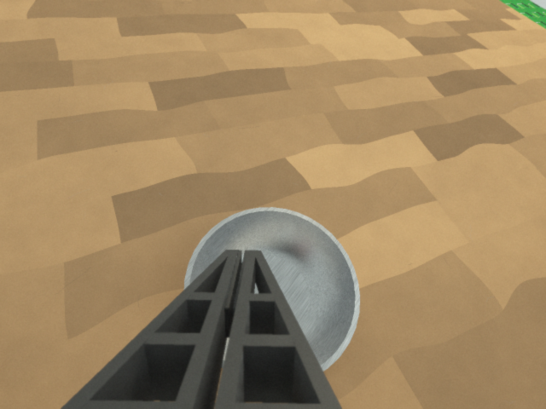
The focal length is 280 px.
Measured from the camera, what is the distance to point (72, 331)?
0.531ft

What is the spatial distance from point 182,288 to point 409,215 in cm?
19.8

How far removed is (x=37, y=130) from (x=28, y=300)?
14.8 centimetres

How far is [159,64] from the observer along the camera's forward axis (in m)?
0.311

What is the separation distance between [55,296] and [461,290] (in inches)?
11.12

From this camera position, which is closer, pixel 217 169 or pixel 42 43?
pixel 217 169

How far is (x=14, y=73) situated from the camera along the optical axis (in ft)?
0.882

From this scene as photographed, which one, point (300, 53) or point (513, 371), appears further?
point (300, 53)

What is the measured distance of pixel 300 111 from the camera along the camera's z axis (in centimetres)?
30.4

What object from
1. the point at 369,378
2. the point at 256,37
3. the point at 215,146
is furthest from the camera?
the point at 256,37

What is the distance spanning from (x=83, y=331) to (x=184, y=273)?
63 millimetres

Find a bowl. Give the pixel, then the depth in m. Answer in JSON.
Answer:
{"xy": [297, 270], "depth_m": 0.199}

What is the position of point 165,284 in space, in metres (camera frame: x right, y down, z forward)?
(-0.071, 0.053, 0.184)

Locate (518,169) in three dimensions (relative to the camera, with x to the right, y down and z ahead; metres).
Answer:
(0.270, -0.039, 0.307)

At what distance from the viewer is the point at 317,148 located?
27.6cm

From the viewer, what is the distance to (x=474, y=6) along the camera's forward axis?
58.1cm

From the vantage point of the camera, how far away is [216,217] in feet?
0.712

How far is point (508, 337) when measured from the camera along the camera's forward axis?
7.87 inches
